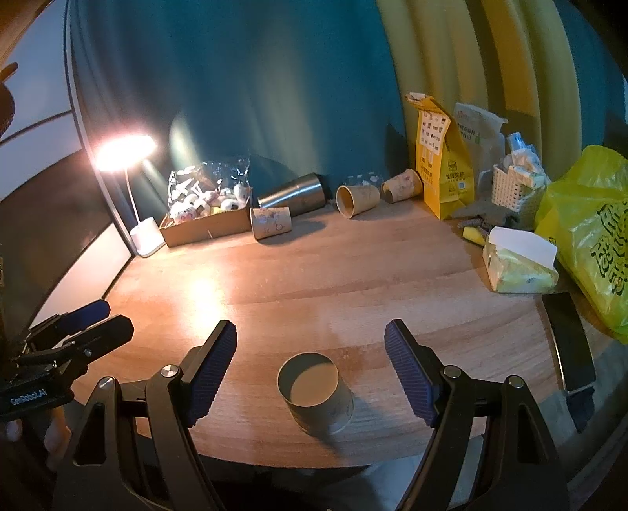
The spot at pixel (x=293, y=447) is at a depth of 7.7 in.
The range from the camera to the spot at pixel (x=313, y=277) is 15.8 in.
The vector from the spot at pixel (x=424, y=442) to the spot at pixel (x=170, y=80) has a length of 31.7 in.
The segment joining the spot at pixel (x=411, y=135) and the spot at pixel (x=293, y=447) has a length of 26.9 in.
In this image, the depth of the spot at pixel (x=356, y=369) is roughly 10.2 in.
